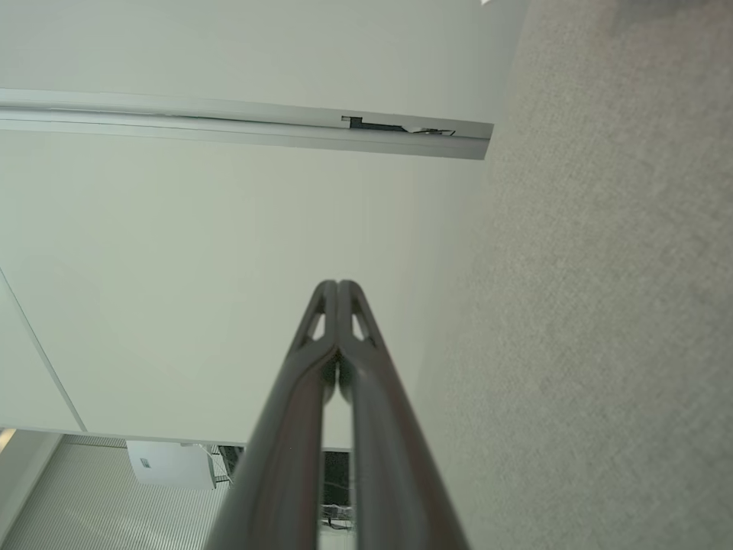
real distance the spot at column 110, row 145 to the spot at column 314, row 26 = 41.5 cm
viewer distance to the spot at column 641, row 181 = 16.9 cm
the spot at column 411, row 329–the spot at column 641, row 181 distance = 76.8 cm
depth of the spot at column 85, row 380 = 100.3 cm
